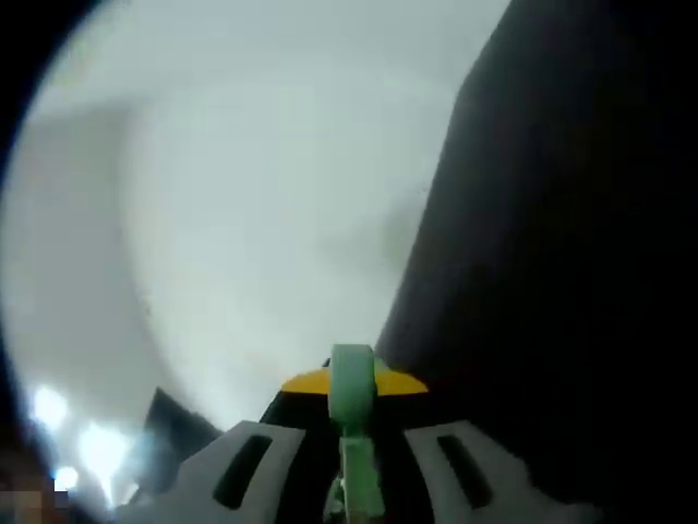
farther from viewpoint pixel <182, 377> vs pixel <339, 278> = pixel <182, 377>
pixel <171, 297> depth (inches) = 36
distance camera to pixel <204, 111> (inches) = 21
depth to pixel <388, 296> (inches) = 27
pixel <293, 274> z-depth (inches) = 28
pixel <171, 297> / pixel <204, 111> distance (inches) = 35
camera depth of pixel <388, 277> (inches) = 26
